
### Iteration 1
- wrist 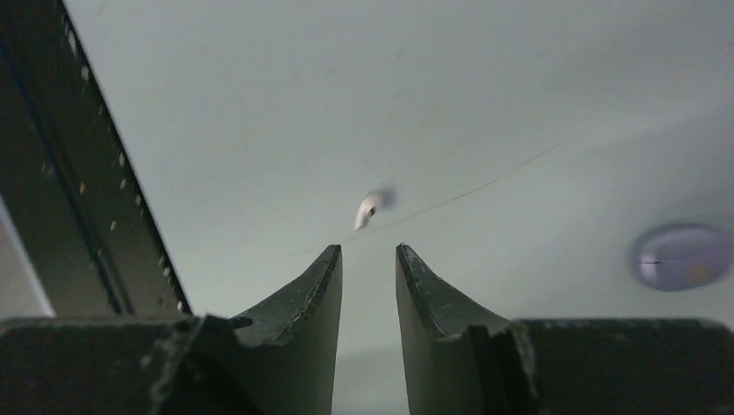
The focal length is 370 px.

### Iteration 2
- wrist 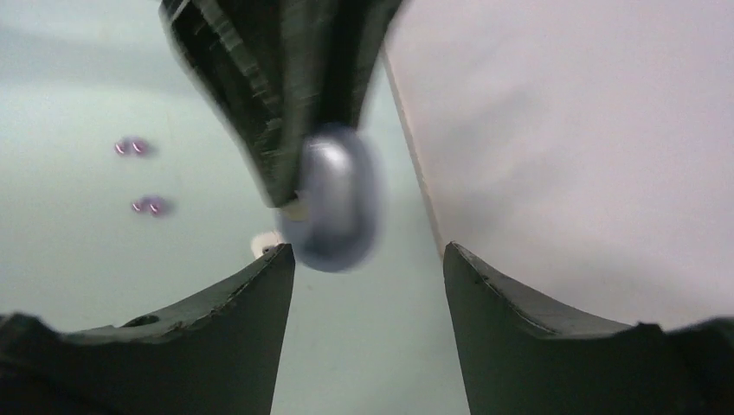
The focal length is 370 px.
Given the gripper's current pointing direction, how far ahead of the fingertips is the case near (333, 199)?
0.009 meters.

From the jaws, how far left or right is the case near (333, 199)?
0.013 meters to the left.


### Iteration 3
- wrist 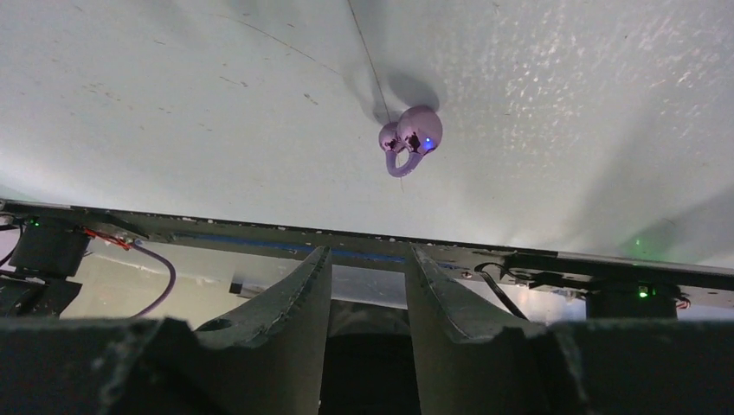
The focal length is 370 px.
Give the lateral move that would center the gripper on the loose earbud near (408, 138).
0.015 meters to the right.

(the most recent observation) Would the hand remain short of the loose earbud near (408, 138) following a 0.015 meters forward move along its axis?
Yes.

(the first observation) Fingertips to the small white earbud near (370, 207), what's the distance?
0.153 meters.

